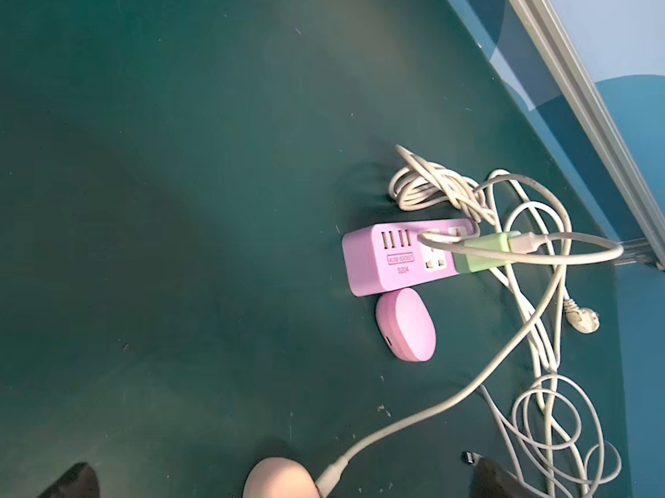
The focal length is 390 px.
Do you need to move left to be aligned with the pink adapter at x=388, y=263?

No

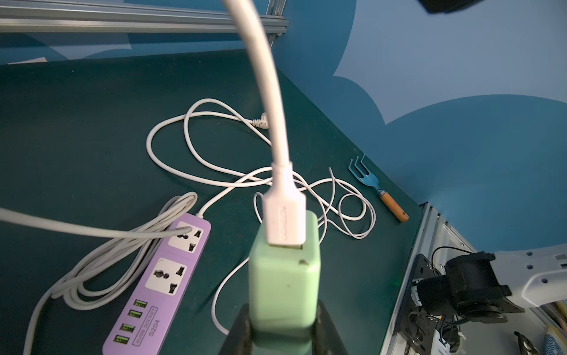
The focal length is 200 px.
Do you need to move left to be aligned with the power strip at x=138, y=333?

Yes

